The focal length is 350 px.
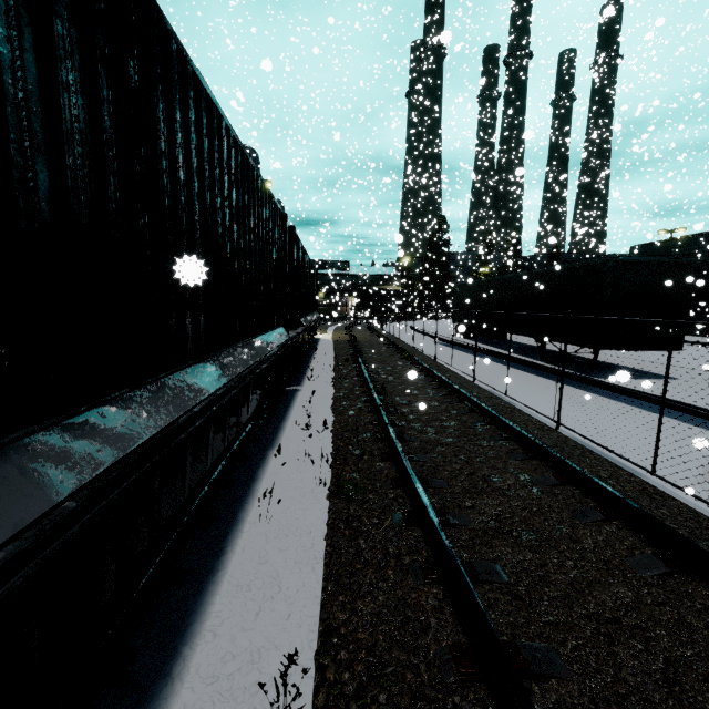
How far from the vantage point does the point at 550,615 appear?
2551 mm

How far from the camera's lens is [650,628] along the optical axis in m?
2.46

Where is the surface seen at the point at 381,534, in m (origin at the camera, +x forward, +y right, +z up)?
(3.42, 0.26, -1.74)

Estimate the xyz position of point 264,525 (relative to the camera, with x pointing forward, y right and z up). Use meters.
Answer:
(3.48, -0.89, -1.68)

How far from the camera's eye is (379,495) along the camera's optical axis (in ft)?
13.4

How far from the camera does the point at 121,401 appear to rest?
72.8 inches

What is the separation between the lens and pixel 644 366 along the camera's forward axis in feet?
43.9

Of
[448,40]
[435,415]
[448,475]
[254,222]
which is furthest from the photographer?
[435,415]

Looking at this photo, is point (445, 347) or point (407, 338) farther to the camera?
point (407, 338)

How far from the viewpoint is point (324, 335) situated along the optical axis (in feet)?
80.6

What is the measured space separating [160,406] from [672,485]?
5.84 meters

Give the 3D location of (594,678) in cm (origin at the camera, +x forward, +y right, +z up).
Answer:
(212, 144, -194)

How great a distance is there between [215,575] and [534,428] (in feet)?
19.0

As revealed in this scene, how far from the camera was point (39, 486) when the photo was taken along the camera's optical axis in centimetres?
124

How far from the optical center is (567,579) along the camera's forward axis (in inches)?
114

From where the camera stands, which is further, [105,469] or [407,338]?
[407,338]

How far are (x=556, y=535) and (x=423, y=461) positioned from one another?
1.85m

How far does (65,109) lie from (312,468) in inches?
169

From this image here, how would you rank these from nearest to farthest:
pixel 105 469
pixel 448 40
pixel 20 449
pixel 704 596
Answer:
pixel 20 449, pixel 105 469, pixel 704 596, pixel 448 40

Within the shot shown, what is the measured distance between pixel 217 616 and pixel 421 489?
7.17 ft

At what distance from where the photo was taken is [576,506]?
392 cm

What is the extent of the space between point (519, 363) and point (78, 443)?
15.6m
